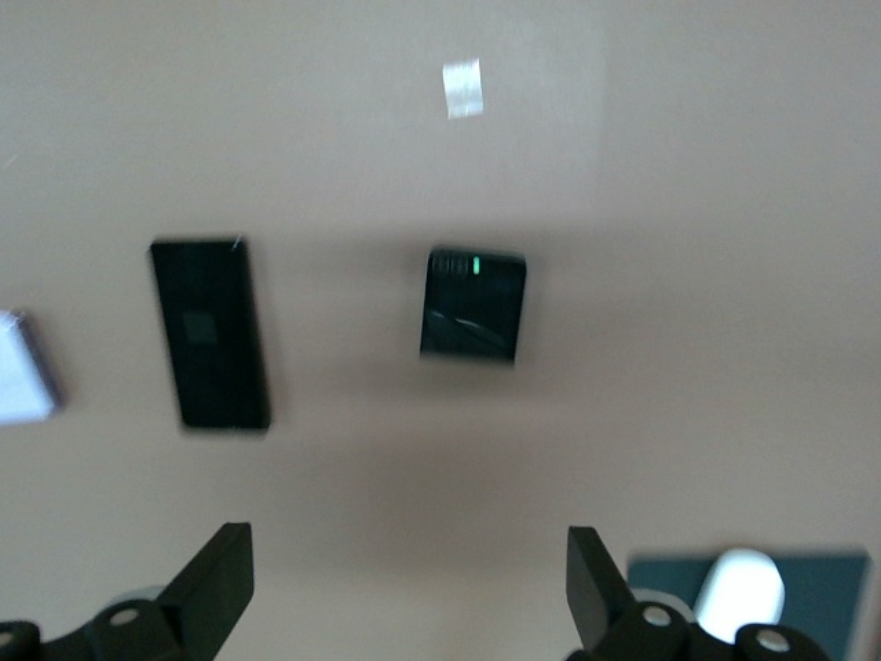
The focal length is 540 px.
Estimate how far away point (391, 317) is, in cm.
40.4
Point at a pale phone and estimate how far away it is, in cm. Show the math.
Pixel: (24, 368)
Endpoints: (30, 331), (30, 422)
Size in pixels = 422 − 331 = 91 px
True size ≈ 7.4 cm
Distance = focal length × true size ÷ size in pixels = 540 × 7.4 ÷ 91 = 43.9 cm
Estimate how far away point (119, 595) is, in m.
0.501
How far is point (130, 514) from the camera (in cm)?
47.0
